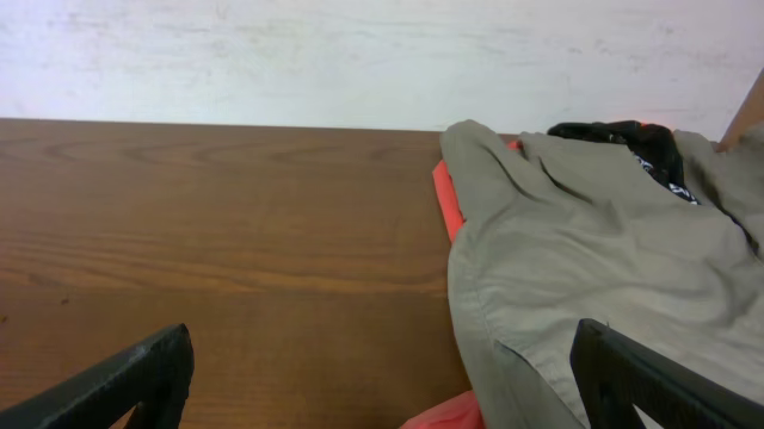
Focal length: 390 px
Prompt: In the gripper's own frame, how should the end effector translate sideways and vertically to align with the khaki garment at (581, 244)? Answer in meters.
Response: right by 0.18, down by 0.10

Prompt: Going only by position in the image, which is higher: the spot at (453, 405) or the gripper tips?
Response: the gripper tips

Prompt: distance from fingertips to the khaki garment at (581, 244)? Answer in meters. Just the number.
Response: 0.31

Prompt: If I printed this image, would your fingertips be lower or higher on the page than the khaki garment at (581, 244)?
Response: lower

